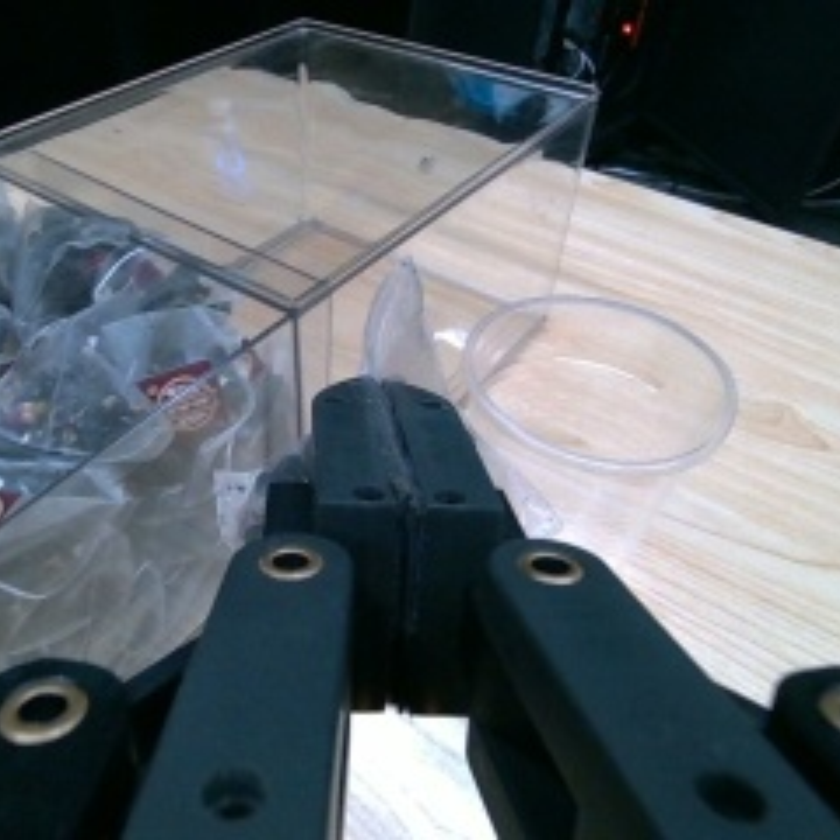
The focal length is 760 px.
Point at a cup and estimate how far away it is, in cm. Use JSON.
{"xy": [600, 393], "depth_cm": 23.1}
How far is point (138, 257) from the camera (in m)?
0.227
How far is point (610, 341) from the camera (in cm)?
22.3
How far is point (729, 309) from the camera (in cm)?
38.1
